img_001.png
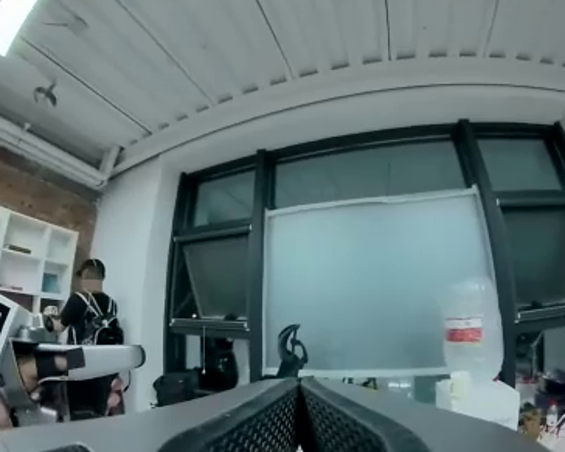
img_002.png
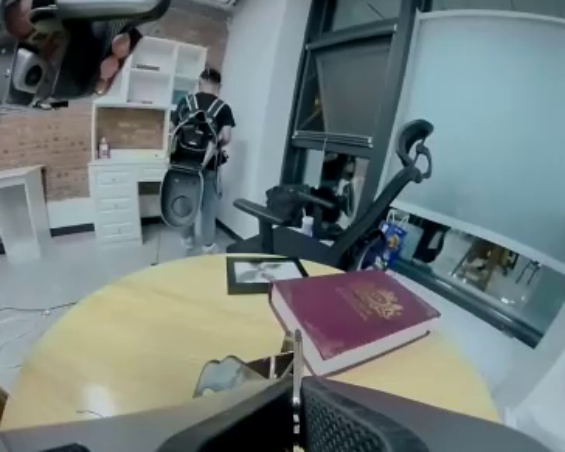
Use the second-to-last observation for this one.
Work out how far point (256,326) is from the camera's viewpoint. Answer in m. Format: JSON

{"value_m": 1.54}

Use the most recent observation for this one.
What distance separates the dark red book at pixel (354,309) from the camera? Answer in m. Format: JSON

{"value_m": 0.28}

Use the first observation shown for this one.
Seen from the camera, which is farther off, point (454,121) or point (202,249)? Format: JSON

{"value": "point (202,249)"}

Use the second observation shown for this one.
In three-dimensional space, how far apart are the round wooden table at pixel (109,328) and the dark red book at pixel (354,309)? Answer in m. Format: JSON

{"value_m": 0.32}

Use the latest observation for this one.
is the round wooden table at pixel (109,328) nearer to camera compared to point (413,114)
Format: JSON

{"value": true}

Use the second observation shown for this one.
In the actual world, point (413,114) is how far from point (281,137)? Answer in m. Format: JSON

{"value_m": 1.08}

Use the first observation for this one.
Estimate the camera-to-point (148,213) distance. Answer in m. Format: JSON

{"value_m": 1.97}

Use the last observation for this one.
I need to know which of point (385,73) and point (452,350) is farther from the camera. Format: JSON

{"value": "point (385,73)"}

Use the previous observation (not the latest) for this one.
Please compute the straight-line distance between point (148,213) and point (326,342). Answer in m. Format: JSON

{"value_m": 1.82}

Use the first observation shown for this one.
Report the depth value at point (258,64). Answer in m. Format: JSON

{"value_m": 1.56}

